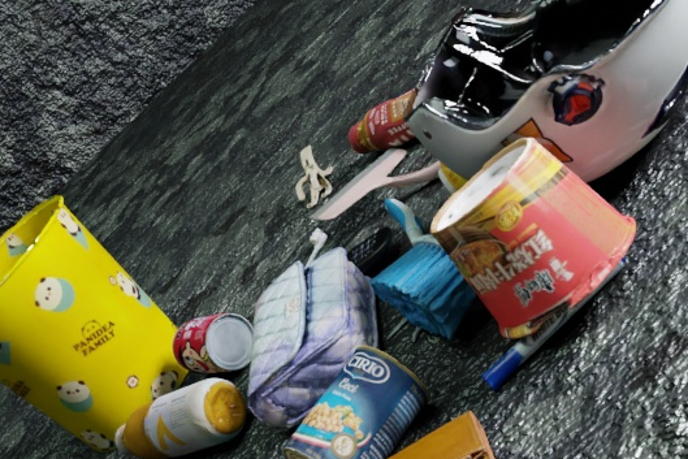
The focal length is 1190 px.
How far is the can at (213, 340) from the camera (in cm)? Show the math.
Edges: (173, 343), (253, 343)
Physical size ≈ 9.2 cm
Size in the image = 253 - 173 = 80 px
Depth = focal length * physical size / size in the image = 1190 * 9.2 / 80 = 136.8 cm
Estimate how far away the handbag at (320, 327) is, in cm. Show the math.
Edges: (248, 404), (371, 284)
Physical size ≈ 17.3 cm
Size in the image = sqrt((371 - 248)^2 + (404 - 284)^2) = 172 px
Depth = focal length * physical size / size in the image = 1190 * 17.3 / 172 = 119.7 cm
